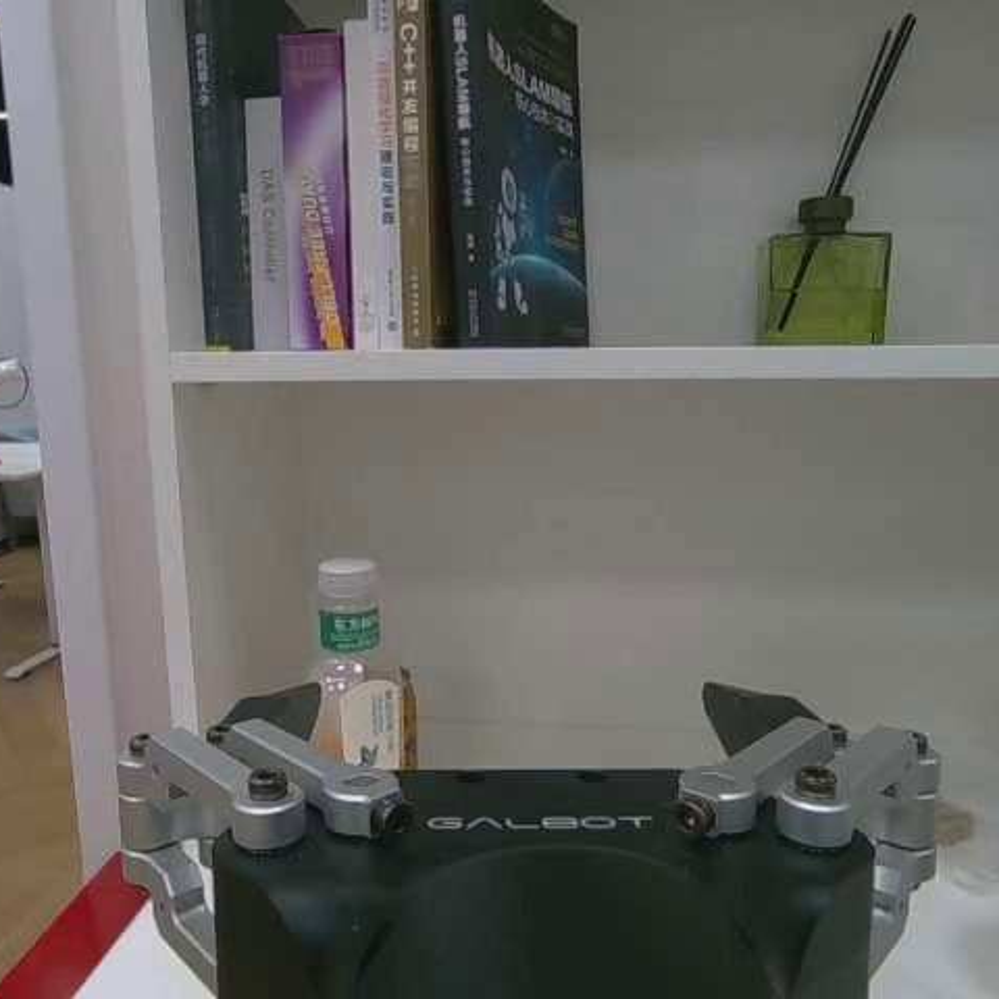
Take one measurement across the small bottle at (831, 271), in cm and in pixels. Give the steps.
Actual span ≈ 9.1 cm
Edges: (766, 267), (887, 276)
Span in pixels = sqrt((887 - 766)^2 + (276 - 267)^2) = 121 px
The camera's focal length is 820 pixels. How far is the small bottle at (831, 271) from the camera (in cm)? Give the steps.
Distance from the camera = focal length * actual span / span in pixels = 820 * 9.1 / 121 = 61.7 cm
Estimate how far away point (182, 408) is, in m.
0.520
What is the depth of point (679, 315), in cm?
69.0
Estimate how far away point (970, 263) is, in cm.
66.0
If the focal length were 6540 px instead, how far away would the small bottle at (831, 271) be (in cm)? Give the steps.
Distance from the camera = focal length * actual span / span in pixels = 6540 * 9.1 / 121 = 491.9 cm
